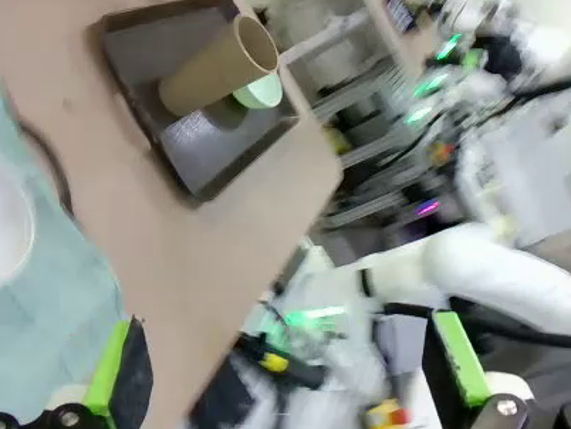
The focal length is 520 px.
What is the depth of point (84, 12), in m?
0.621
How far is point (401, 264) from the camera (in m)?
0.954
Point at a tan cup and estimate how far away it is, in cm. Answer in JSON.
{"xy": [242, 53], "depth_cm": 61.5}
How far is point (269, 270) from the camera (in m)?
0.771
